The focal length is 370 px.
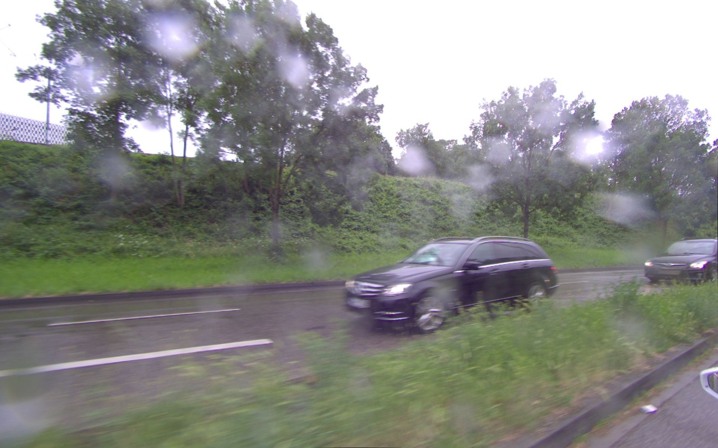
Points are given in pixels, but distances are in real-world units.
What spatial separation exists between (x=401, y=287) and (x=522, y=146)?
17630 mm

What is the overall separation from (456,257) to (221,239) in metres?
12.1

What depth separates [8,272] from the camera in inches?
418

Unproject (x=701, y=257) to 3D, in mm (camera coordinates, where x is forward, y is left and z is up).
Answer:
(12030, -11092, -957)

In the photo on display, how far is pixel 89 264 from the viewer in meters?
12.7

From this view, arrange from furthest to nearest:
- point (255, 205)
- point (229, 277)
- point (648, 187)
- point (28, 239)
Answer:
1. point (648, 187)
2. point (255, 205)
3. point (28, 239)
4. point (229, 277)

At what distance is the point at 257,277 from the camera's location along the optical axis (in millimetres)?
11357

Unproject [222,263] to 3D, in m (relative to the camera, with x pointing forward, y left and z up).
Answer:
(14.50, 5.50, -1.38)

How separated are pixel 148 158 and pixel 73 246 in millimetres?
10513

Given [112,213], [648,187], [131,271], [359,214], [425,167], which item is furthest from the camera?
[425,167]

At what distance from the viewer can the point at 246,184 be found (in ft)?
77.4

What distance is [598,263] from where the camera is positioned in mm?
18528

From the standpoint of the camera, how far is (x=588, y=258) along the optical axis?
19.0 m

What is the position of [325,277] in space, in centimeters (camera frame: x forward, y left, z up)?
(1231, 120, -164)

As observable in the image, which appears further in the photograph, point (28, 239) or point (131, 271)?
point (28, 239)

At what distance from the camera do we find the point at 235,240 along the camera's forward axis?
767 inches

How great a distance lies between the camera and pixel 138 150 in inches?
814

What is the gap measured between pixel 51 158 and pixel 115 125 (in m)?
5.28

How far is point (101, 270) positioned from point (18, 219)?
27.9ft

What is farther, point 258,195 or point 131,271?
point 258,195

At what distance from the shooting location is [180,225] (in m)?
19.3

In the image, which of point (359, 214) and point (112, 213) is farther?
point (359, 214)

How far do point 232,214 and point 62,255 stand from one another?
849 centimetres
